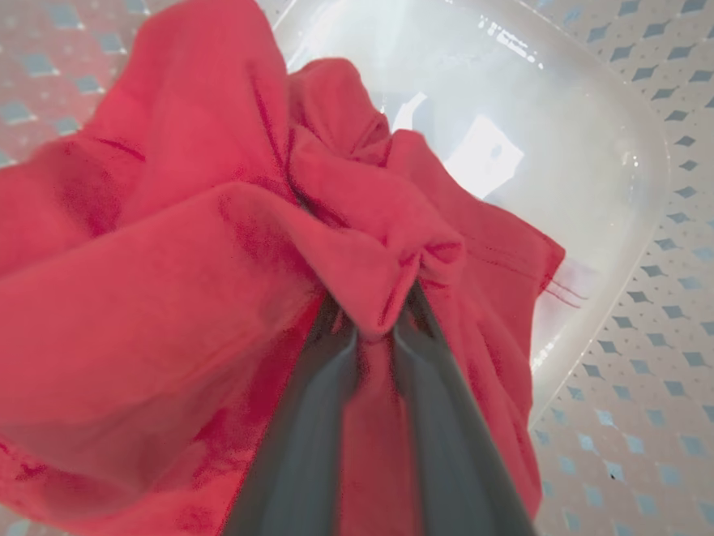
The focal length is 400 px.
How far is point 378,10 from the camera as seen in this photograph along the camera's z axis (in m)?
0.161

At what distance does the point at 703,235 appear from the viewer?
0.126 m

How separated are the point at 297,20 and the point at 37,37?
93 mm

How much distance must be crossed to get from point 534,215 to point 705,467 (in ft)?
0.369

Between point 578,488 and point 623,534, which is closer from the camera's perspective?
point 623,534

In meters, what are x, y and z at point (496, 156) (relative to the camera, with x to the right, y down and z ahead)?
(0.064, -0.051, 0.176)

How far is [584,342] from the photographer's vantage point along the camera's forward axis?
0.161 metres

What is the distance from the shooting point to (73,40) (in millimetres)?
112

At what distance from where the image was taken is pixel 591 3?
0.421 ft

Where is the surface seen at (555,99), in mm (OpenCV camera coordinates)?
(87, -74, 165)

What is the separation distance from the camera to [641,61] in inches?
5.26

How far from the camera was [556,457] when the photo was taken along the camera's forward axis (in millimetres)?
151

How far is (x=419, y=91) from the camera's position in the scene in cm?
17.1

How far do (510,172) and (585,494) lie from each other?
131 millimetres

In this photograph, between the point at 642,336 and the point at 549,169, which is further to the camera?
the point at 549,169

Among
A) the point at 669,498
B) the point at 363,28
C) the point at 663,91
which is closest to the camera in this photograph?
the point at 669,498

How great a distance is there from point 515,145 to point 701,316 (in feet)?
0.325

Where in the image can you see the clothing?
[151,259]
